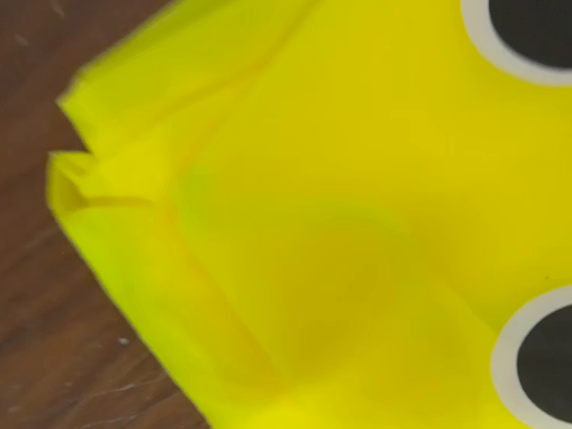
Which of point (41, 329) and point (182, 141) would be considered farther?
point (41, 329)

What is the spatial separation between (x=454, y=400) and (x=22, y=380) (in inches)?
6.66

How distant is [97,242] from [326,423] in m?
0.097

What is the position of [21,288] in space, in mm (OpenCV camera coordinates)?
(-99, 29, 170)

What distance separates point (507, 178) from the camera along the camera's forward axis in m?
0.116

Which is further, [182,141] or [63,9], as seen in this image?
[63,9]

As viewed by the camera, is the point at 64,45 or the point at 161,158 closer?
the point at 161,158

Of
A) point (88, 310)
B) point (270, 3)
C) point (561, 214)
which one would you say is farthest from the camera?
point (88, 310)

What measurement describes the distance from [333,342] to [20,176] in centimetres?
13.1

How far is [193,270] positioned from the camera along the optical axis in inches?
5.44

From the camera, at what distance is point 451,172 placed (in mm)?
120

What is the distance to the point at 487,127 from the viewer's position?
0.386 feet

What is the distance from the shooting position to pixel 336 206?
0.421 feet

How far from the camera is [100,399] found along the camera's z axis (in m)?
0.163

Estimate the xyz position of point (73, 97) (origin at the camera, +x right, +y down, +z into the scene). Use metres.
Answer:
(-0.071, -0.037, 0.158)

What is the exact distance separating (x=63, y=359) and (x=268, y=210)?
10.4 centimetres

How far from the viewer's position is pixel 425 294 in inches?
4.78

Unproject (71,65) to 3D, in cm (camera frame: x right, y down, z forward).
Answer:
(-7.4, -4.8, 16.4)

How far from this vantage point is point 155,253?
0.461ft

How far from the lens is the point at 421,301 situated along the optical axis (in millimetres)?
121

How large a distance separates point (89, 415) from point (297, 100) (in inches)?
5.56

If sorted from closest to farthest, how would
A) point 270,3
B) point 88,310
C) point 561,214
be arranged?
point 561,214
point 270,3
point 88,310

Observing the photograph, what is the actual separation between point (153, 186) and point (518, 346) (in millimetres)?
135
